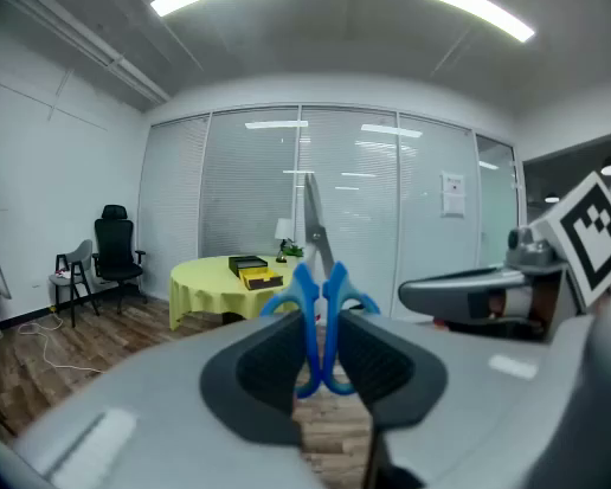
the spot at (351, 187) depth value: 1.69 meters
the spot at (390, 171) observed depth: 1.64 meters
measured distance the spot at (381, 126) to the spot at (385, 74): 0.80 meters
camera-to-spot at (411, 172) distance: 1.62 meters
